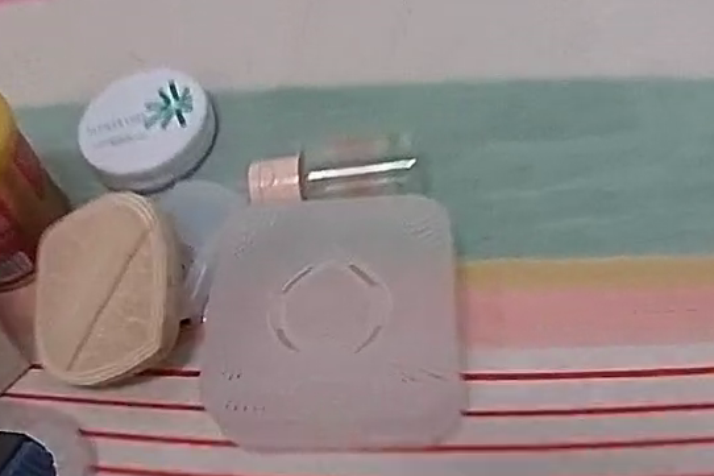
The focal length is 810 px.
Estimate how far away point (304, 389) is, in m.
0.243
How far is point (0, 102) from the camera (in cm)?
26.5
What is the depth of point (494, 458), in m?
0.237
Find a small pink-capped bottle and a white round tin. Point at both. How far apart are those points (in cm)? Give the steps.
Small pink-capped bottle: pixel (336, 176), depth: about 29.5 cm
White round tin: pixel (148, 125), depth: about 30.9 cm
Offset in the image plane: about 7.8 cm
Depth offset = 30.9 - 29.5 = 1.4 cm
Distance = sqrt(offset in the image plane^2 + depth offset^2) = sqrt(7.8^2 + 1.4^2) = 7.9 cm
